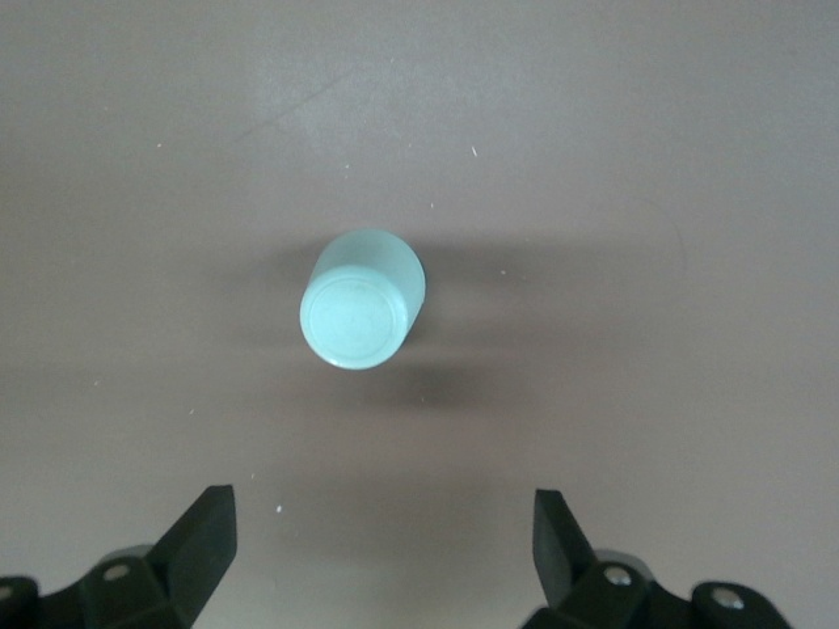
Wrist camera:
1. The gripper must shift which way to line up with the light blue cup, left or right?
left
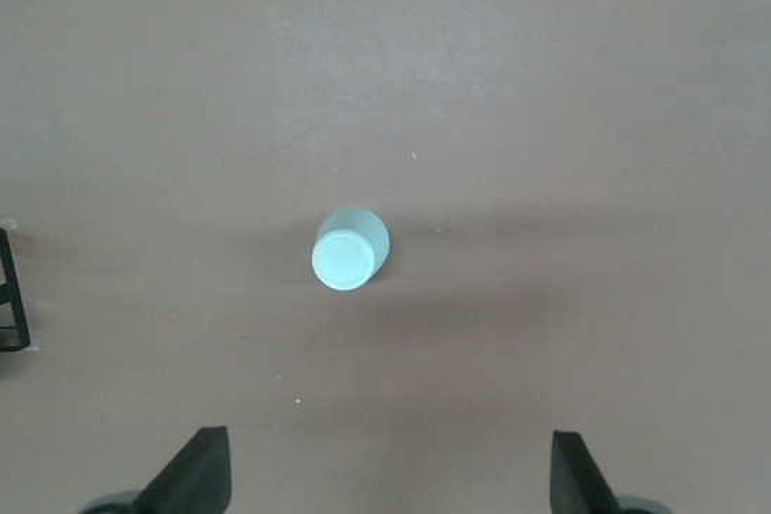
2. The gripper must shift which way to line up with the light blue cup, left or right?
left
